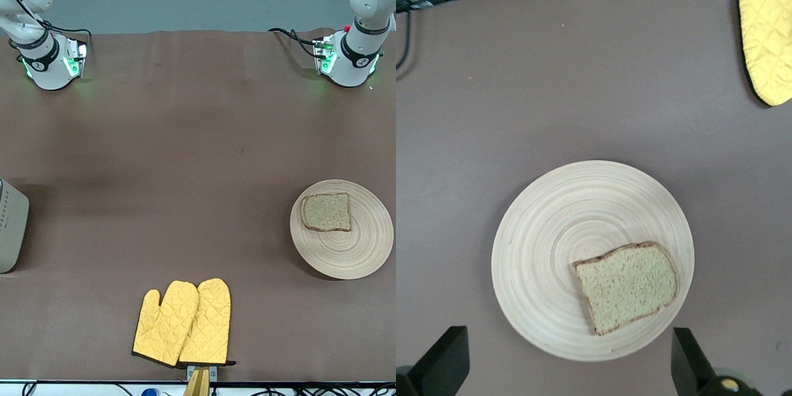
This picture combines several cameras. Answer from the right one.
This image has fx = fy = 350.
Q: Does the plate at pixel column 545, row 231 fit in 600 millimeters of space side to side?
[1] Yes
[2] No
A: [1] Yes
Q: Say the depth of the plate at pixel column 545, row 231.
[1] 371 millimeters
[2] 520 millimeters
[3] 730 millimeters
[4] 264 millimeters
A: [2] 520 millimeters
